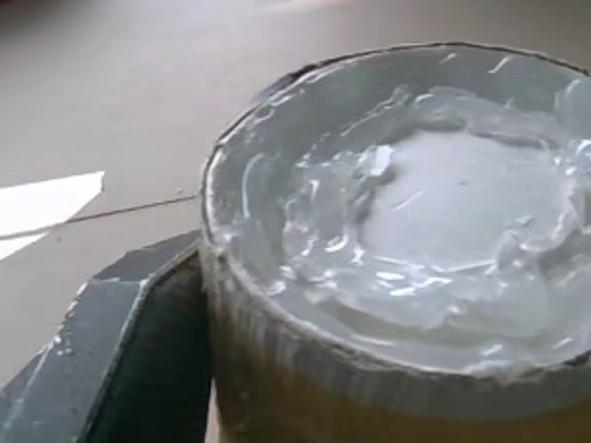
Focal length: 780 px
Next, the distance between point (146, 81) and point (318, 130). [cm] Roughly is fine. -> 21 cm
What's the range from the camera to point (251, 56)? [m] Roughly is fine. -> 0.29 m
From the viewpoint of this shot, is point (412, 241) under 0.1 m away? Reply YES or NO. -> YES
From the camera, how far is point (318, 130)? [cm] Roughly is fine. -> 9 cm
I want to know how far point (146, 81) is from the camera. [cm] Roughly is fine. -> 28 cm
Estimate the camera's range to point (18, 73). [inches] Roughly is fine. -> 12 in
